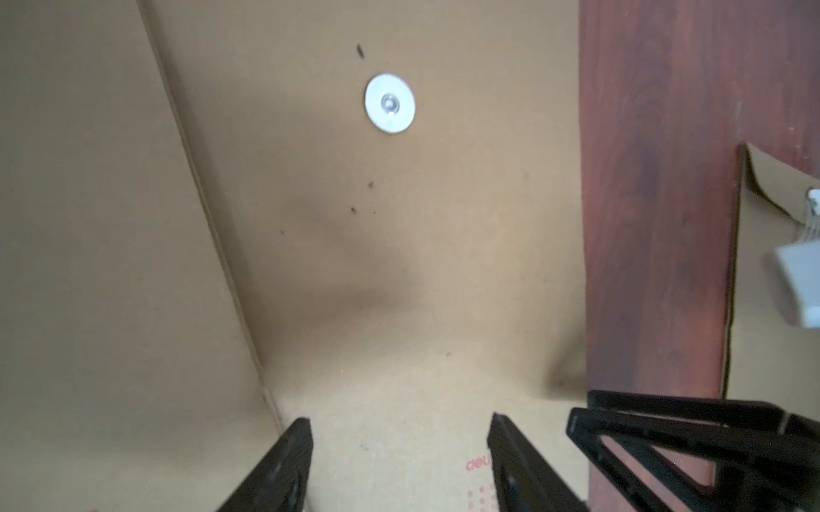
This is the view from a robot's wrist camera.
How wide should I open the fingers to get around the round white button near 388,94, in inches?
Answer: 1.0 in
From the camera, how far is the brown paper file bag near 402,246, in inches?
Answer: 5.4 in
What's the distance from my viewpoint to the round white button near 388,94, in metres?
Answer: 0.135 m
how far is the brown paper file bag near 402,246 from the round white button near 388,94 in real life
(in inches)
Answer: 2.6 in
